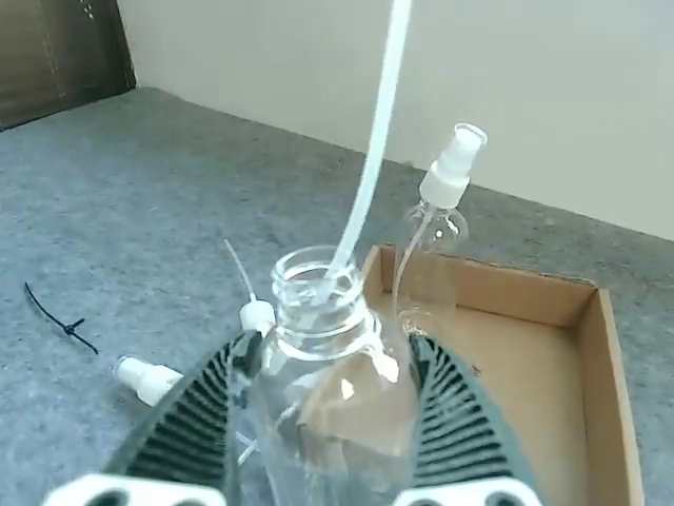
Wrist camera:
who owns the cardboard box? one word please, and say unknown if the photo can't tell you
unknown
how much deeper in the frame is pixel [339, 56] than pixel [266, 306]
Depth difference is 19.6 cm.
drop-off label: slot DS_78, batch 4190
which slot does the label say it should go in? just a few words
slot DS_78
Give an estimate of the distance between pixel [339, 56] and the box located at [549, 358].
~37.6 cm
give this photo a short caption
gripper holding a clear bottle
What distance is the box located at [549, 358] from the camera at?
Somewhere near 30.8 cm.
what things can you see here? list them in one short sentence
there's a clear bottle between two black gripper fingers, another bottle with a white spray top in an open cardboard box, loose white spray tops with thin tubes, and a black tie on a grey surface.
